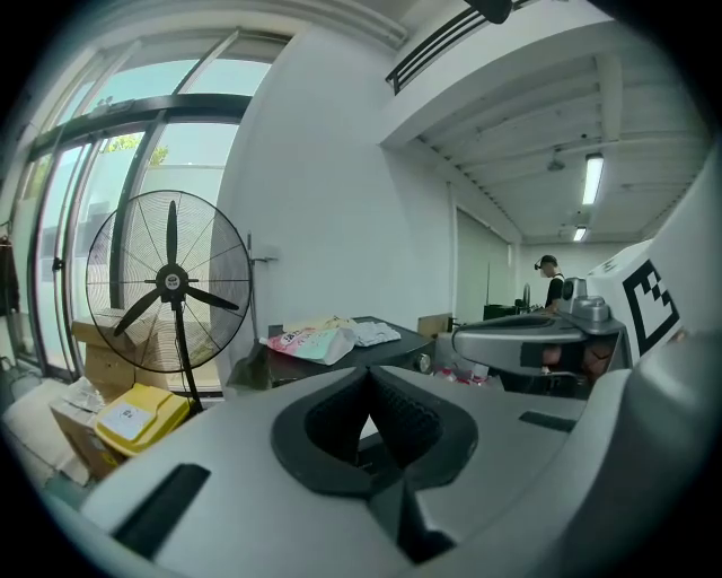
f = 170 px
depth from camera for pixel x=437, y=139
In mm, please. about 1397 millimeters
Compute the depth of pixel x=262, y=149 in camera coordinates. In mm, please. about 836 millimeters
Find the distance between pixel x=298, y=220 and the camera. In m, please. about 1.014 meters
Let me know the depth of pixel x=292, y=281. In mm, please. about 1024 millimeters
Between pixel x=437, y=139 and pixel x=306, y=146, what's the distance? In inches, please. about 55.2 inches
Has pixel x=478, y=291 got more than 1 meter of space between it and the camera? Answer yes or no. yes
